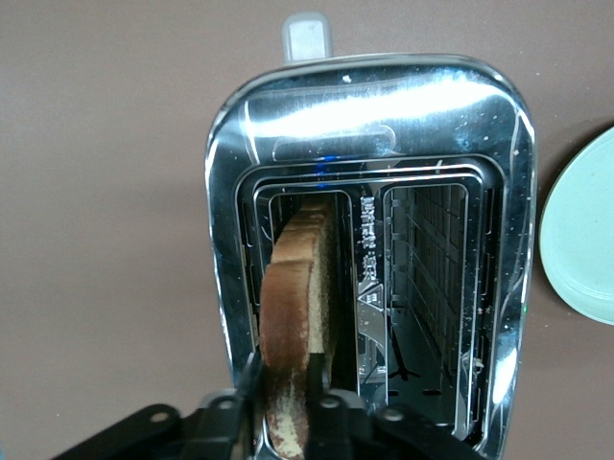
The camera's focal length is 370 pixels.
The point at column 576, row 193 has a depth from the camera of 330 mm.
The point at column 293, row 118 has a depth from the camera of 156 mm.
The point at column 268, row 384 has a depth from the camera of 141 mm.
The point at column 153, row 278 has a depth from the camera of 380 mm.
The point at column 360, row 275 has a depth from the camera of 177 mm.
The point at column 144, row 233 has a depth from the camera of 367 mm.
The camera sees the point at column 413, row 106 at a depth of 152 mm.
